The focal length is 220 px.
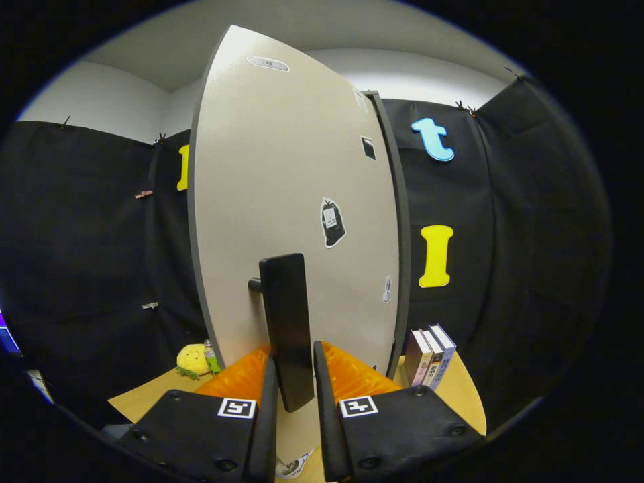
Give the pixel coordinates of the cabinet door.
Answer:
(293,202)

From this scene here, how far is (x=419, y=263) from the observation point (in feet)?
2.76

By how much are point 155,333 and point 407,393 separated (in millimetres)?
1187

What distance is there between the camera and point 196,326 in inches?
34.50

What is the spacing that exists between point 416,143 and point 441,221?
38.9 cm

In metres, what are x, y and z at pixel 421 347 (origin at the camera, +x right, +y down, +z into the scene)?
(0.255, 0.292, 0.444)

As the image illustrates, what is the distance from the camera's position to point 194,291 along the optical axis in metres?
0.86

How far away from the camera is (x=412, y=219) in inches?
32.85

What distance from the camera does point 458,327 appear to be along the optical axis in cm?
81.2

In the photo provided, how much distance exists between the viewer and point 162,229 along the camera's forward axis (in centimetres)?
85.8

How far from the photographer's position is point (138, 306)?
713 millimetres

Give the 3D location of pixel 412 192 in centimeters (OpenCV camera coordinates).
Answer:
(37.3, -23.0, 82.3)

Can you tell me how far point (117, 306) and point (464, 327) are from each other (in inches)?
62.62

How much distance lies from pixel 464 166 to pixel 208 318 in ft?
3.45

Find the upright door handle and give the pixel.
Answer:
(286,322)

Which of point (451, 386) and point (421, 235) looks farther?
point (421, 235)

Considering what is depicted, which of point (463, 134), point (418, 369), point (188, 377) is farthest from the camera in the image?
point (463, 134)

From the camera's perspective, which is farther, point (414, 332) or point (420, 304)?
point (420, 304)

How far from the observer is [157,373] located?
0.67 metres
